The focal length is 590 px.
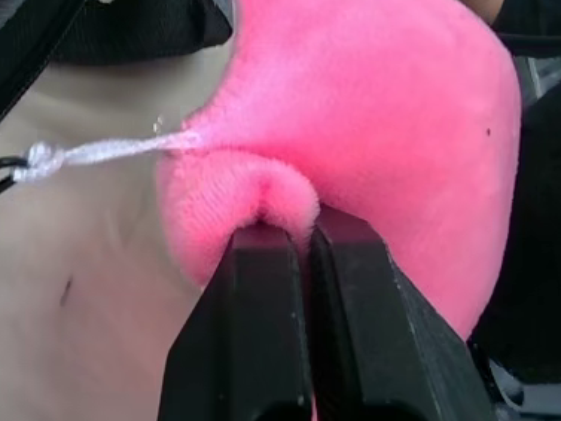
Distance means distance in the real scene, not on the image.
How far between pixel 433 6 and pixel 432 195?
0.033 metres

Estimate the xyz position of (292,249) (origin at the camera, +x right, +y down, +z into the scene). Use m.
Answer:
(0.001, 0.005, 0.077)

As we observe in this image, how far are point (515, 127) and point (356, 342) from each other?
0.225 ft

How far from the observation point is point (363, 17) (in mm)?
95

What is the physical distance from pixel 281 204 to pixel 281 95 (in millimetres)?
19

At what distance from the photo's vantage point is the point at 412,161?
9.8cm

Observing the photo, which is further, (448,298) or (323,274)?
(448,298)

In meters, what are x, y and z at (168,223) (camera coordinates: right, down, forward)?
(-0.017, 0.002, 0.088)

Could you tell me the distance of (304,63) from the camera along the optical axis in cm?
9.3

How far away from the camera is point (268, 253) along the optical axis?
0.246 feet

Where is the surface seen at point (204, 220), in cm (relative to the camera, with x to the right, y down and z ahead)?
(-1.1, 0.1, 8.4)

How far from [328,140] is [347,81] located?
0.033ft

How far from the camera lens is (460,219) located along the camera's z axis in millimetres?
104

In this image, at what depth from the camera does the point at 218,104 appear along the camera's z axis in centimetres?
9.1

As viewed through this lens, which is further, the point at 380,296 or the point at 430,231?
the point at 430,231

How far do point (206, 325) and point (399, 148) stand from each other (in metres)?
0.047

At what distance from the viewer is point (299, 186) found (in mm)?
86

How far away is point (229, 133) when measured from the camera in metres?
0.091

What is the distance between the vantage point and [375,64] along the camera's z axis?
0.095 metres

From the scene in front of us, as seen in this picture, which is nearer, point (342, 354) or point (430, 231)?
point (342, 354)
